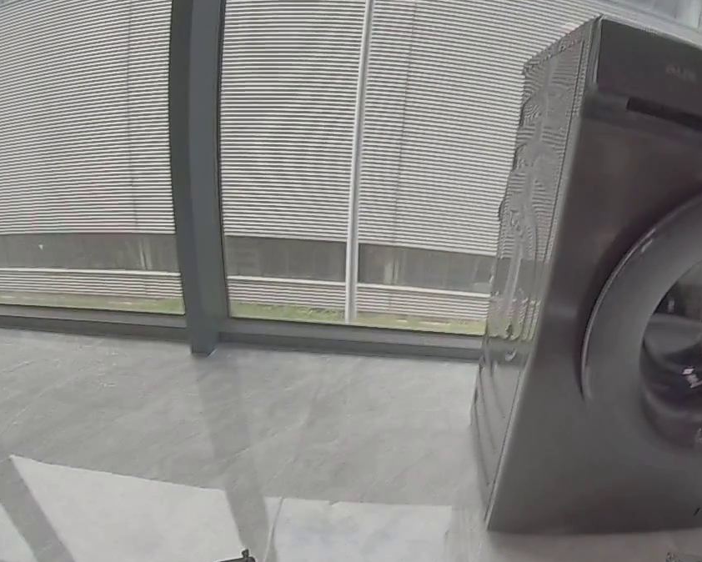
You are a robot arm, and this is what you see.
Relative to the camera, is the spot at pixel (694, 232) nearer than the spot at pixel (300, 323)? yes
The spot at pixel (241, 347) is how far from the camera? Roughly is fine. Roughly 139 centimeters from the viewpoint.
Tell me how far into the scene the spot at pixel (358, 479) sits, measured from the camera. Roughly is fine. It's roughly 84 centimeters from the lens.
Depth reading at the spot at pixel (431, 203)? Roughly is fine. About 125 centimeters from the camera.
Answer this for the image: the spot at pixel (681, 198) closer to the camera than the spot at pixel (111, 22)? yes
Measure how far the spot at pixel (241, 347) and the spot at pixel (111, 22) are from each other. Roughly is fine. That's roughly 107 centimeters.
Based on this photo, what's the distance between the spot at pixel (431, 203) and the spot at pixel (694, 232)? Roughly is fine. ~86 centimeters
